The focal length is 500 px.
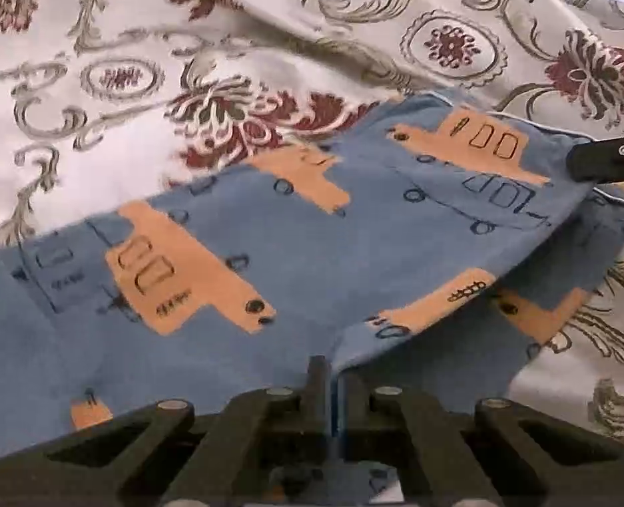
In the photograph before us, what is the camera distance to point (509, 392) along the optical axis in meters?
0.179

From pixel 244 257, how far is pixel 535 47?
287 millimetres

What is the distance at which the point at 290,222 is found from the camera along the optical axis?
23.2 centimetres

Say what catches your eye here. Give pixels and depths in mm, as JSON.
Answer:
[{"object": "pants", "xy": [207, 254], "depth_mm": 219}, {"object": "sheet", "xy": [74, 68], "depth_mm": 380}]

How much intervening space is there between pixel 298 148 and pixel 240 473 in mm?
224

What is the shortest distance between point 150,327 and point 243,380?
47mm

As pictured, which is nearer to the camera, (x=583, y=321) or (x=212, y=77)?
(x=583, y=321)

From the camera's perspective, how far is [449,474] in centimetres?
6.9

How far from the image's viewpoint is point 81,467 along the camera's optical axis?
68mm

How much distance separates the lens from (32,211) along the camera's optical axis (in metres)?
0.244

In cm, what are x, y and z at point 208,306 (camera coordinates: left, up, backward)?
(4.3, -2.2, -20.1)

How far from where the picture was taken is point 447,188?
9.35 inches

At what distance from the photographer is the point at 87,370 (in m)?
0.178

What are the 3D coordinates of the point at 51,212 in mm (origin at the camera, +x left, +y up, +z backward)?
(142, 22, -242)

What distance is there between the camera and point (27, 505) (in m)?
0.056

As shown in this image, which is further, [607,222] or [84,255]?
[607,222]

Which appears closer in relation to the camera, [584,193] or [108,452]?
[108,452]

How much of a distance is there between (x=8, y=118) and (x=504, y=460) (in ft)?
1.270
